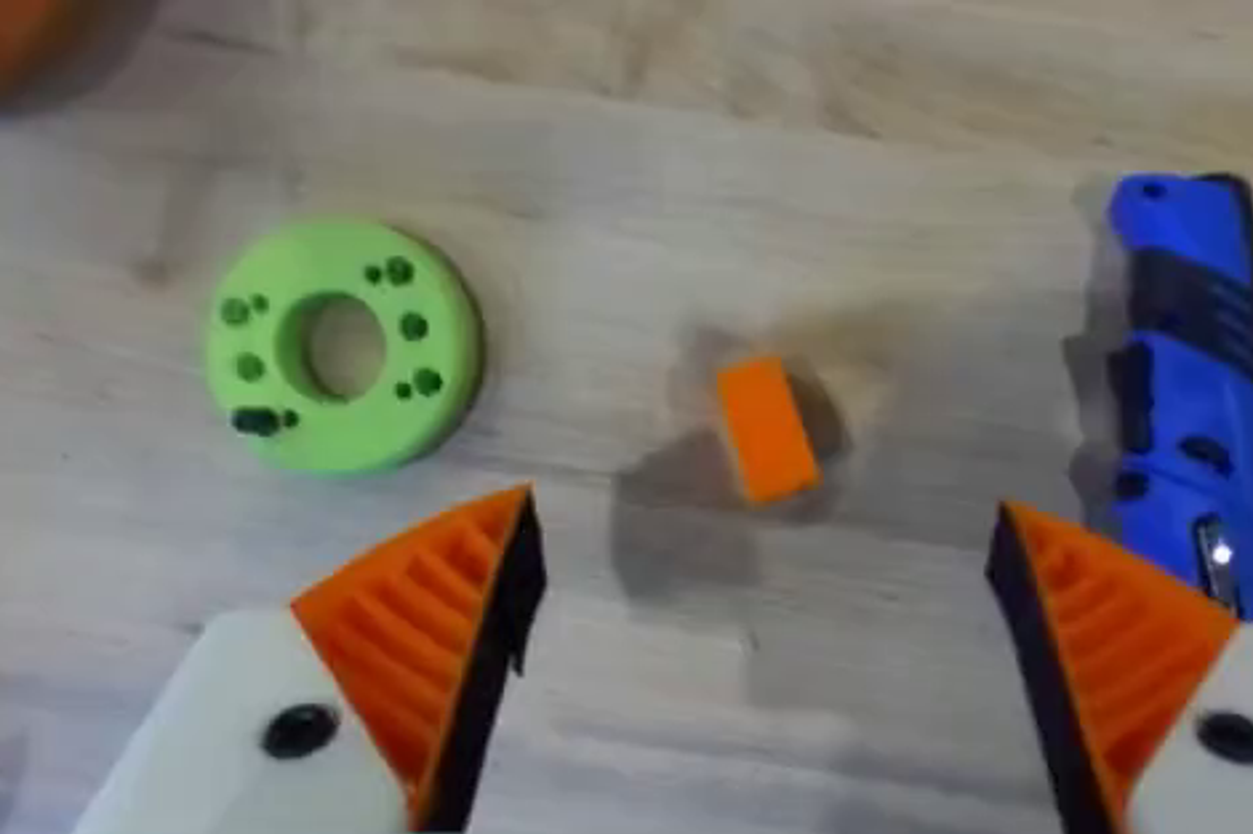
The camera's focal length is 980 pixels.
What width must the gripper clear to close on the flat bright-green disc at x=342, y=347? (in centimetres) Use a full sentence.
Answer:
The breadth of the flat bright-green disc at x=342, y=347 is about 9.2cm.
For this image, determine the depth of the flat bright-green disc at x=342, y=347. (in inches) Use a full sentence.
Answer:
The estimated depth of the flat bright-green disc at x=342, y=347 from the camera is 13.5in.
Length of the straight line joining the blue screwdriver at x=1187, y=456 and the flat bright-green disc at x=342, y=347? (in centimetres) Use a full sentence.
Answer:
A string stretched from the blue screwdriver at x=1187, y=456 to the flat bright-green disc at x=342, y=347 would measure 28.7cm.
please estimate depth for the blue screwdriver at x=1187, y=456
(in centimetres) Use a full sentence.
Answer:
Relative to the camera, the blue screwdriver at x=1187, y=456 sits at a depth of 30.8cm.
